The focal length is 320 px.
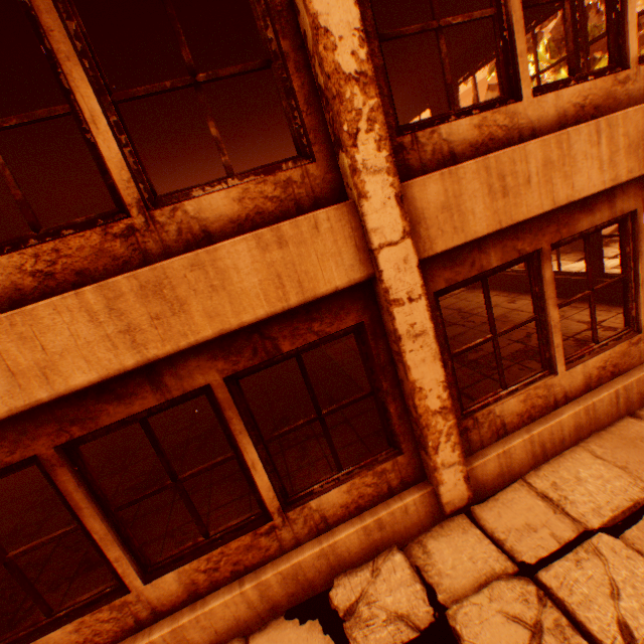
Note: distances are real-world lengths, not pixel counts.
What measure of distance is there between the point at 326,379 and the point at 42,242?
519 cm

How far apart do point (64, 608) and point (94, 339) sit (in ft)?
8.46

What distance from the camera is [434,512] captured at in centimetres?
359

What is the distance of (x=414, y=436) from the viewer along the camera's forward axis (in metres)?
3.47

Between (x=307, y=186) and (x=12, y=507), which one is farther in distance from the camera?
(x=12, y=507)

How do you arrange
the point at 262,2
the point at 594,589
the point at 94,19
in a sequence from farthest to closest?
1. the point at 94,19
2. the point at 594,589
3. the point at 262,2

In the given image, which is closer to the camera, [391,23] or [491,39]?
[391,23]

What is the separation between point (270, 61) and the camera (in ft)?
8.22

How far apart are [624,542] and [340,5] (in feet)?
16.0

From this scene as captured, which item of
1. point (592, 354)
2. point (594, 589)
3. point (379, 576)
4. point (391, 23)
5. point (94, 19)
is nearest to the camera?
point (594, 589)

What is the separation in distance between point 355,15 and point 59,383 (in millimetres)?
3452

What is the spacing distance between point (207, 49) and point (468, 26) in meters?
5.31

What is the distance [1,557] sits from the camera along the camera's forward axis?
2670 mm

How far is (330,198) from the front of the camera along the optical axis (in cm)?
275

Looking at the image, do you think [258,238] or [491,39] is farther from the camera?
[491,39]

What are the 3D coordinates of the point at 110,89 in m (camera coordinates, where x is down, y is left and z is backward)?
(-1.65, 1.50, -2.28)

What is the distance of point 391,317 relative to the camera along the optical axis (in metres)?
2.90

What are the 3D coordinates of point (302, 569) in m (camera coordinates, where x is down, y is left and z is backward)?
(2.50, 0.20, -3.26)

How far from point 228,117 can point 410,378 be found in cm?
676

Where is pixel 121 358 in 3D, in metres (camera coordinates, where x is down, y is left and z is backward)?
(0.28, 1.52, -2.44)

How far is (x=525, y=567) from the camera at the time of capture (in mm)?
2865

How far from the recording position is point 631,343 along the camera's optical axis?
4117 mm

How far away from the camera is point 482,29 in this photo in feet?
20.2
